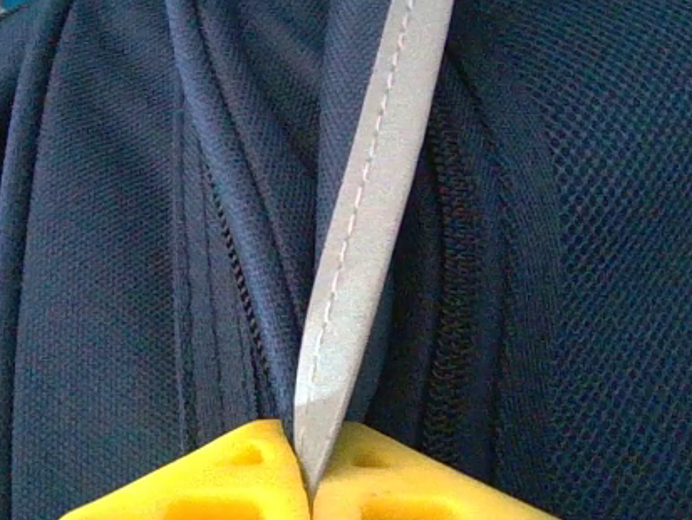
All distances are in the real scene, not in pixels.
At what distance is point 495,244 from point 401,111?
0.028 metres

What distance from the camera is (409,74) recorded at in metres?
0.087

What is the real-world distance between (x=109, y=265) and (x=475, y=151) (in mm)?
64

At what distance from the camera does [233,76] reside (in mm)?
100

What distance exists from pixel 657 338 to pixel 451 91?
0.050m

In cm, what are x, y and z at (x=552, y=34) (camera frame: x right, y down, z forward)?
(3.5, -3.9, 11.2)

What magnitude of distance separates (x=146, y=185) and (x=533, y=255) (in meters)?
0.067

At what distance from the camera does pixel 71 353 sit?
0.109 m

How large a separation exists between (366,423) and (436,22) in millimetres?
58

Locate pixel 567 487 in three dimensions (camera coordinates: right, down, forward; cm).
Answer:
(3.3, 3.4, 10.3)

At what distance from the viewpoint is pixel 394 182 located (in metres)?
0.085

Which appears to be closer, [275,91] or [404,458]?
[404,458]

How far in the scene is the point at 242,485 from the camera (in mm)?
74

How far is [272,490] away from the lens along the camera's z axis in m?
0.072

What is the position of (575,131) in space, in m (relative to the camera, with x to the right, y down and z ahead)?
(0.037, -0.021, 0.107)

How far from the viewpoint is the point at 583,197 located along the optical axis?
4.15 inches

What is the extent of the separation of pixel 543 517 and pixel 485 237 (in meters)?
0.044

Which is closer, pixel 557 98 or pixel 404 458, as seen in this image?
pixel 404 458

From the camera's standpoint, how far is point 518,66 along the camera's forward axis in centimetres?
11.0

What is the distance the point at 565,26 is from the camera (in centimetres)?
11.3

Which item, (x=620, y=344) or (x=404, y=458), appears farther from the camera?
(x=620, y=344)
